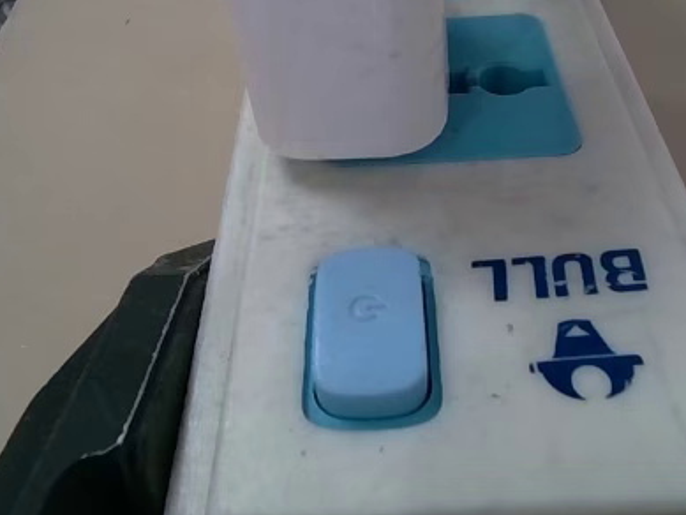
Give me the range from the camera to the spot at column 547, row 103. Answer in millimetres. Estimated at 86 millimetres.
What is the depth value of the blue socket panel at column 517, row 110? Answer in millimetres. About 86 millimetres.
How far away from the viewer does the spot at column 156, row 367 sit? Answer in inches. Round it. Approximately 3 inches.
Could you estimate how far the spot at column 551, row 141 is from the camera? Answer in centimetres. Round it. It's roughly 8 centimetres from the lens.
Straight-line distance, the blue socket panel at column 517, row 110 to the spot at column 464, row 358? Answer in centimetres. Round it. approx 4 centimetres
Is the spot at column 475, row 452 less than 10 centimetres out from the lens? yes
